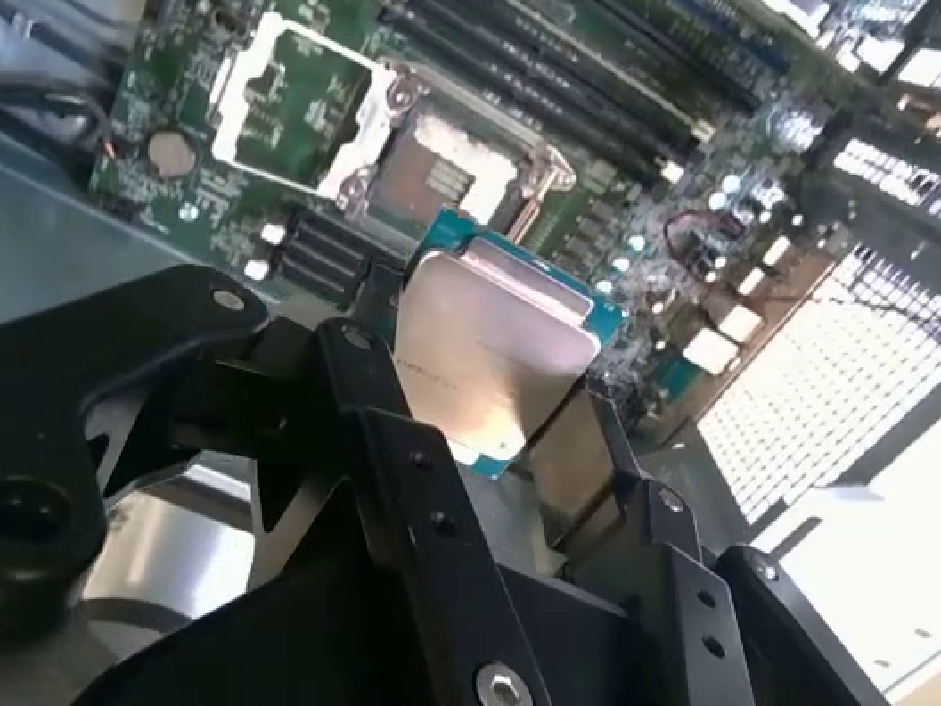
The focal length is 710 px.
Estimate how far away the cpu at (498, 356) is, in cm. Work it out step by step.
True span ≈ 3.9 cm
Edges: (402, 292), (561, 398)
Span in the image = √((561 - 402)² + (398 - 292)²) = 191 px
Distance from the camera = focal length × true span / span in the image = 710 × 3.9 / 191 = 14.5 cm
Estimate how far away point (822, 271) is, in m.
0.317
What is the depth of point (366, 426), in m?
0.088
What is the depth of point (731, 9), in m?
0.291
